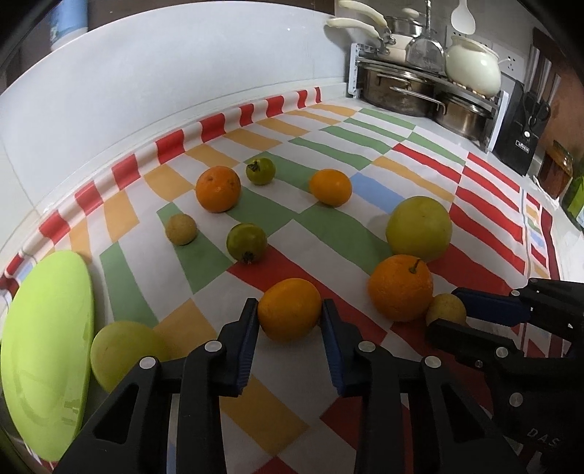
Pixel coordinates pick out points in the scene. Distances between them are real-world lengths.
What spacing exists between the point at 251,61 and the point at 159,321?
41.0 cm

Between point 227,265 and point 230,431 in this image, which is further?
point 227,265

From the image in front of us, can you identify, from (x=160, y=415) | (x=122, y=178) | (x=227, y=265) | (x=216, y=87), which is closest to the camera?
(x=160, y=415)

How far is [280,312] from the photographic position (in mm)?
103

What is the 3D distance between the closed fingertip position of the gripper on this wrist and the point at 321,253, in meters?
0.050

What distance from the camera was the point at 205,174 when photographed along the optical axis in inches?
6.98

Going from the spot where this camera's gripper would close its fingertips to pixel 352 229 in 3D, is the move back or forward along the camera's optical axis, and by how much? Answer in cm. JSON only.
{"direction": "forward", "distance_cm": 4.7}

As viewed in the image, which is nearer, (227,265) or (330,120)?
(227,265)

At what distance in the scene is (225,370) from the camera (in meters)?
0.069

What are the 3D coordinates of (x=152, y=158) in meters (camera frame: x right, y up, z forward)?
(-0.193, 0.126, 0.254)

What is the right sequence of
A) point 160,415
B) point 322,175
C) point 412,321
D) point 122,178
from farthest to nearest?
point 122,178
point 322,175
point 412,321
point 160,415

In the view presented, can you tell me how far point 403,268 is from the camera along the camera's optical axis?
11.1 cm

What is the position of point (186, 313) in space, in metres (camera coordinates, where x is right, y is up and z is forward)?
(-0.068, -0.044, 0.133)

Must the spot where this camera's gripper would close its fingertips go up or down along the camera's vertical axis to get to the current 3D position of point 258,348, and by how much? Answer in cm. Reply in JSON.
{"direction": "down", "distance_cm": 2.3}

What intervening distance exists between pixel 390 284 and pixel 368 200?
4.45 inches

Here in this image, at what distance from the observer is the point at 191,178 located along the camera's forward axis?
23.9 centimetres

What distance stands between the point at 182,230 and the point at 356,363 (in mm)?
151

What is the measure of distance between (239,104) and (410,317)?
1.255 ft

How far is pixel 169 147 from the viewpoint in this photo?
26.6cm

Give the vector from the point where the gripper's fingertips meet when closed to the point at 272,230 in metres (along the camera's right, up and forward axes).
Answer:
(-0.013, 0.048, 0.048)

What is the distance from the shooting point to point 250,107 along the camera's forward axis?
32.4 centimetres

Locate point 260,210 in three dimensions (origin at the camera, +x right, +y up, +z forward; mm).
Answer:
(-26, 33, 195)

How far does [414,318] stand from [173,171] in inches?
11.95

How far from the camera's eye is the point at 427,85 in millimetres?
365

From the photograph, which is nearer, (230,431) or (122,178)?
(230,431)

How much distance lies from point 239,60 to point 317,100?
217 millimetres

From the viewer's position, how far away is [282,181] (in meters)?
0.224
